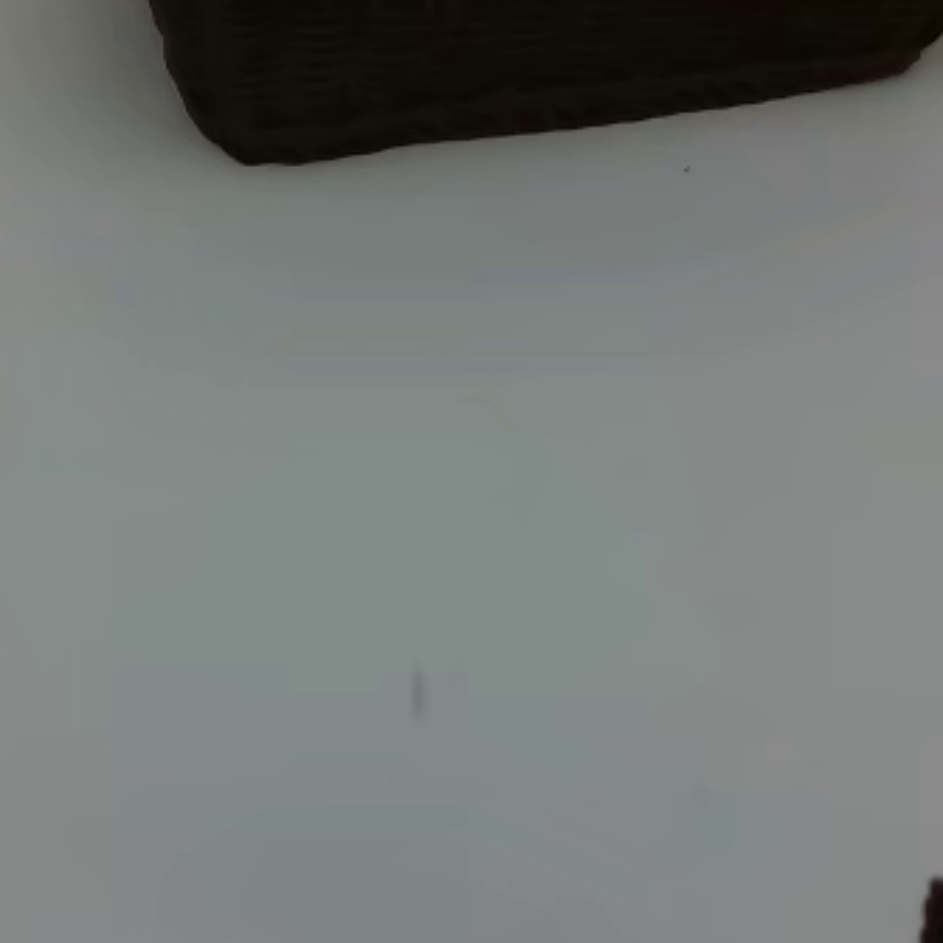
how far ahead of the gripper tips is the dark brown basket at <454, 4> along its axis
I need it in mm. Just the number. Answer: 268
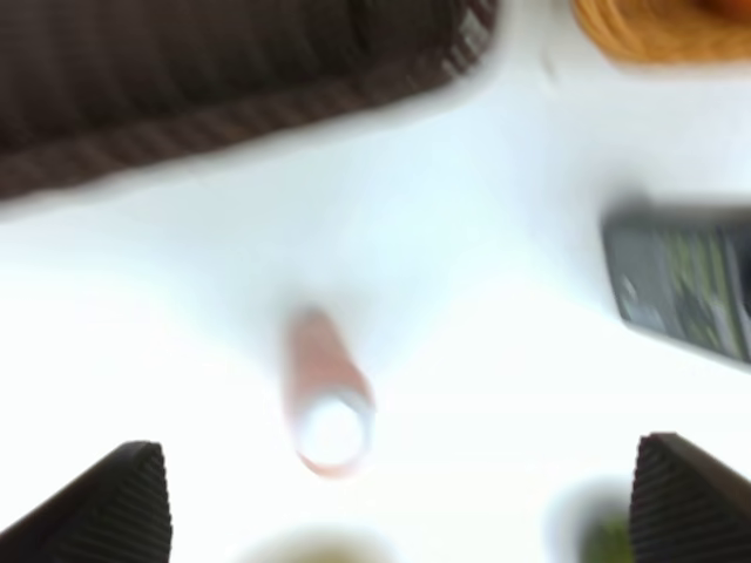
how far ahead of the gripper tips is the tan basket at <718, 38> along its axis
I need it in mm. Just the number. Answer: 193
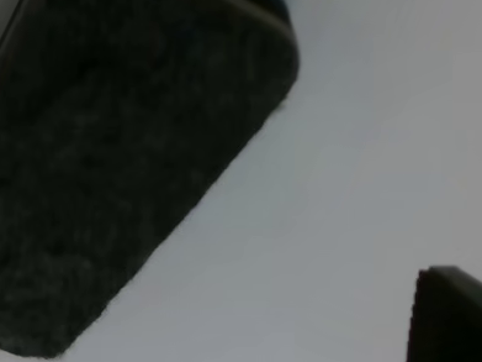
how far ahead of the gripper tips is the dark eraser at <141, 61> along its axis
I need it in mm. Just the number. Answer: 34
